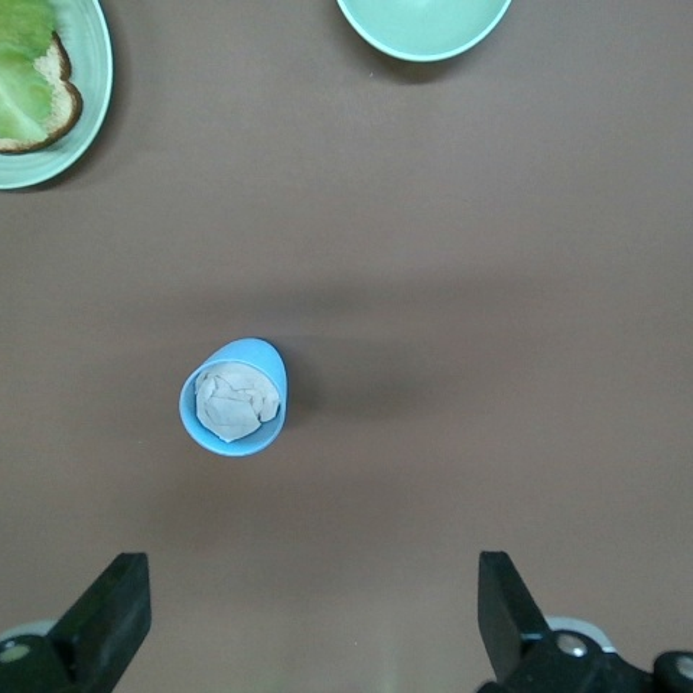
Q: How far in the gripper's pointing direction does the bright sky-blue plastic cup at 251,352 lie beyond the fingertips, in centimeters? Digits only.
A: 28.8
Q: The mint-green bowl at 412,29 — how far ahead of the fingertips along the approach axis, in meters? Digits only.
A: 0.286
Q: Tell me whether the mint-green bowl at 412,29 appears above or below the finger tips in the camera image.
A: Above.
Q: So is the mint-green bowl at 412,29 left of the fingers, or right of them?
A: right
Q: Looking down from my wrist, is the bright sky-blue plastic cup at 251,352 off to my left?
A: Yes.
